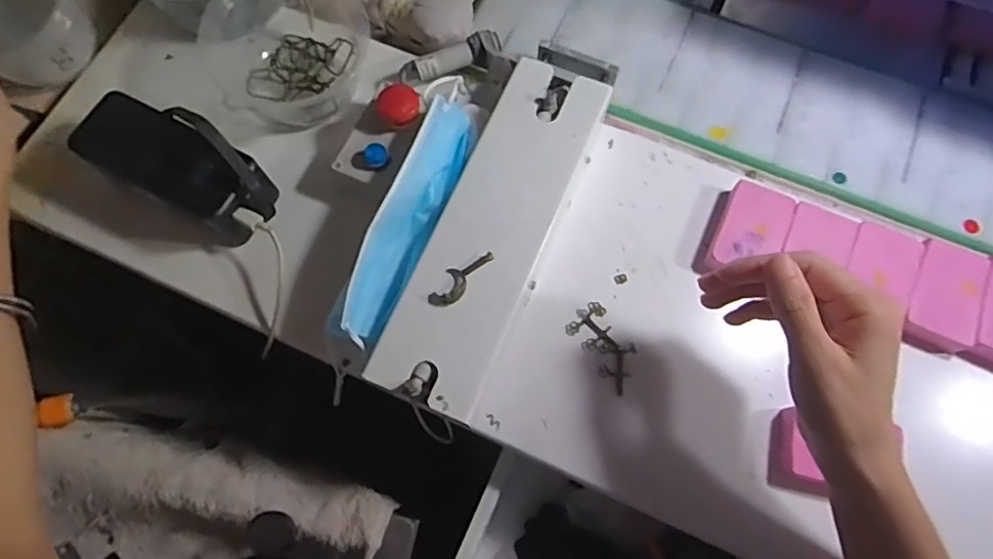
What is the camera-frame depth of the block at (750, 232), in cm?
41.4
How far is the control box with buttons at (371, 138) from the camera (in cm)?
42.4
